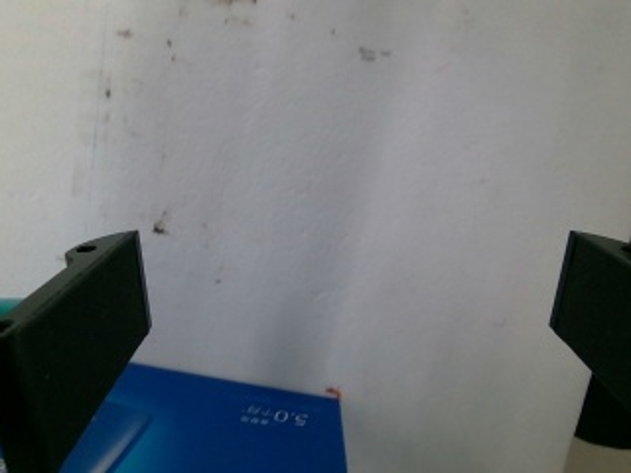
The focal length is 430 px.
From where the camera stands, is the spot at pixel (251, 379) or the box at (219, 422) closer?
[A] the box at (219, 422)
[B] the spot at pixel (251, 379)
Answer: A
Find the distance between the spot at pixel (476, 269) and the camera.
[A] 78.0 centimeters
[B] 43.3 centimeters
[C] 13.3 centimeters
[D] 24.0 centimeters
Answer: D
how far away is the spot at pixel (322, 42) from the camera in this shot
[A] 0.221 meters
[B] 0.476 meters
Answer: A
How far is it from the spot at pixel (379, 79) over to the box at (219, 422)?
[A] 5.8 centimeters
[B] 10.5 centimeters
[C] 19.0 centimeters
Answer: C
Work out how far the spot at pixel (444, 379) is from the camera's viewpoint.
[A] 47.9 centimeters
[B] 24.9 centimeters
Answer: B
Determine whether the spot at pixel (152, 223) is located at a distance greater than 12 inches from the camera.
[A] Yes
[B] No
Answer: B
